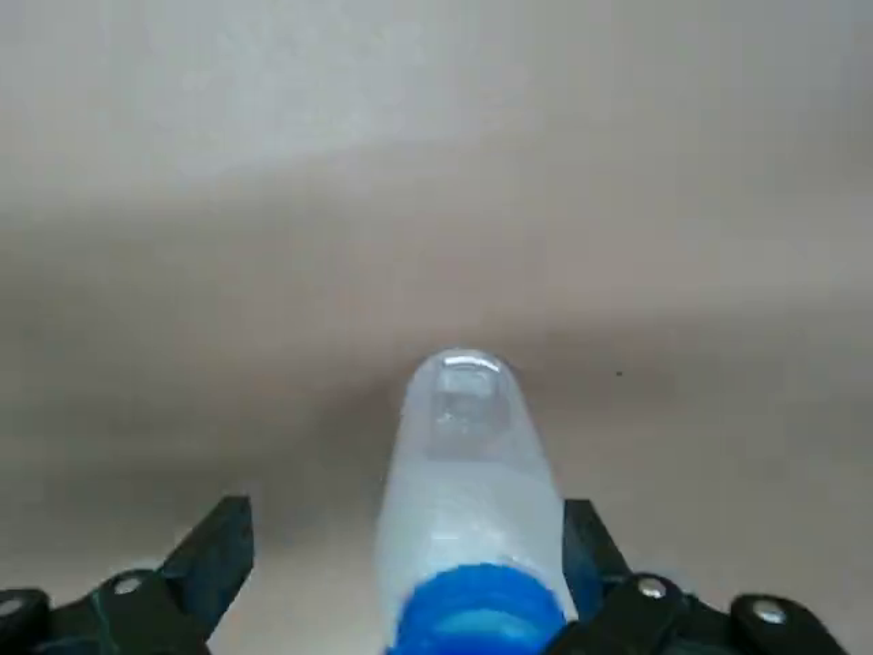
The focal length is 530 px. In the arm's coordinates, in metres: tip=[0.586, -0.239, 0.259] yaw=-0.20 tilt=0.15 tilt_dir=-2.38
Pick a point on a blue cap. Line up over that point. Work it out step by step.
Blue cap: at (480, 607)
Spot straight below the gripper: (463, 317)
Error right in the picture ≈ 0.020 m
Error up in the picture ≈ -0.054 m
Picture right, in the arm's axes = (cos(yaw), sin(yaw)) = (cos(-0.20), sin(-0.20)) = (0.980, -0.199)
Picture up, in the arm's axes = (-sin(yaw), cos(yaw)) = (0.199, 0.980)
Move = error right × picture right + error up × picture up = 0.020 × (0.980, -0.199) + (-0.054) × (0.199, 0.980) = (0.009, -0.057) m
Goal = tip + move = (0.586, -0.239) + (0.009, -0.057) = (0.595, -0.296) m
Distance to move = √(0.009² + (-0.057)²) = 0.058 m
Lined up already (within 0.02 m)? 0.058 ≥ 0.02, so no
